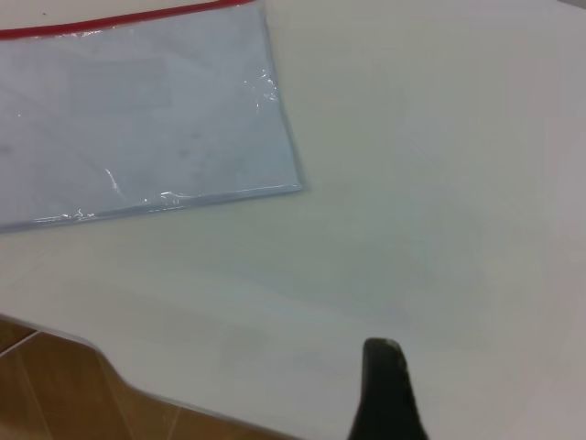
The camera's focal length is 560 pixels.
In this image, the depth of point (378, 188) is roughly 53.9 cm.
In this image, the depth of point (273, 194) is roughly 52.5 cm.
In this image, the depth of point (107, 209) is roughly 49.9 cm.
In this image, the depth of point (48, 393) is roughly 77.0 cm.
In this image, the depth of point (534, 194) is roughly 55.6 cm.
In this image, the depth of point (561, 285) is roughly 51.4 cm.
